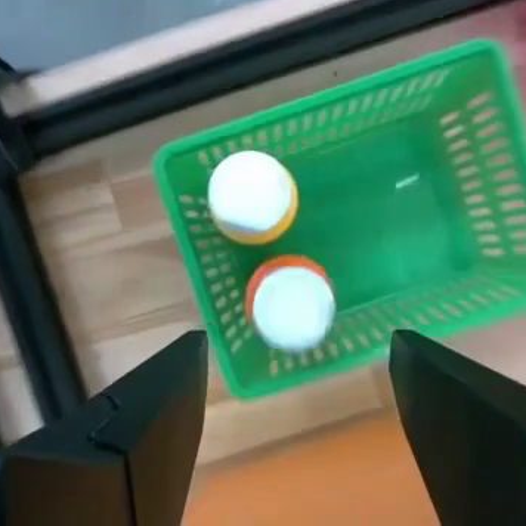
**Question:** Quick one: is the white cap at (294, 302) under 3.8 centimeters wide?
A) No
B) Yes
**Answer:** B) Yes

